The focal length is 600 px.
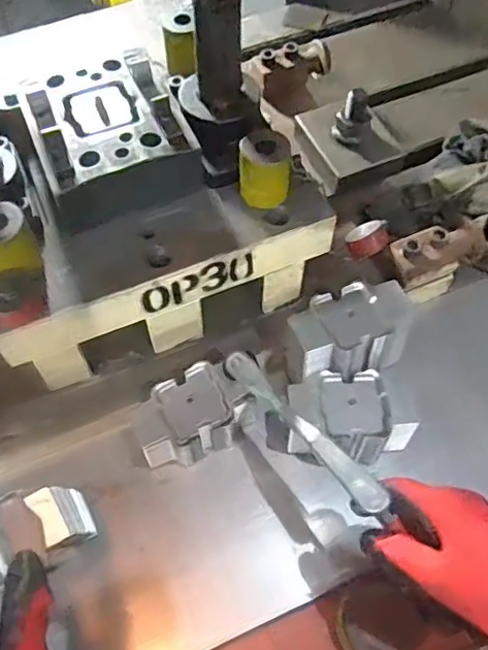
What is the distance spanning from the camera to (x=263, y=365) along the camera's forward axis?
576 mm

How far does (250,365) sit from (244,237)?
10.4 cm

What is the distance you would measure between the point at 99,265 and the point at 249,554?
26.4 centimetres

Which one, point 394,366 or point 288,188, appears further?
point 394,366

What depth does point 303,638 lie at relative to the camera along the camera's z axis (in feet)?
1.55

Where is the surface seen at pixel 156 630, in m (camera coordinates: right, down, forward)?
(-0.068, 0.238, 0.463)

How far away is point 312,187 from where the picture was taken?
1.668 ft

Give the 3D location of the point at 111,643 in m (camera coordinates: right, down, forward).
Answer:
(-0.102, 0.245, 0.456)

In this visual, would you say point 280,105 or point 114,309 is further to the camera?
point 280,105

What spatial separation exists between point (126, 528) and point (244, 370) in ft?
0.55

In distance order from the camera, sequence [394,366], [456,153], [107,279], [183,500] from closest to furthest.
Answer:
[107,279], [183,500], [394,366], [456,153]

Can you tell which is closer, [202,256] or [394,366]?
[202,256]

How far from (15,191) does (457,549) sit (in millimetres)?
412

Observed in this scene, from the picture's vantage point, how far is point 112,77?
50.1 cm

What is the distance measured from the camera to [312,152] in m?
0.64

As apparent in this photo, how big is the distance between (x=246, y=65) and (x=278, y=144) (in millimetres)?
289

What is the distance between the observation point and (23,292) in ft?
1.46

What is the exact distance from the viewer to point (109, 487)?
1.703 feet

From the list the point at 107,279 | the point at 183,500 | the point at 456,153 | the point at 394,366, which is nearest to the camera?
the point at 107,279

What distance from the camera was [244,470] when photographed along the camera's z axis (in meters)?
0.52

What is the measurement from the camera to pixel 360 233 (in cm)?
58.9

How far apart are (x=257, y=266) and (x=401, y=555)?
10.04 inches

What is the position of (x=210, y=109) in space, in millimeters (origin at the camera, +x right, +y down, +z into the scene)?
(-28, -183, 510)
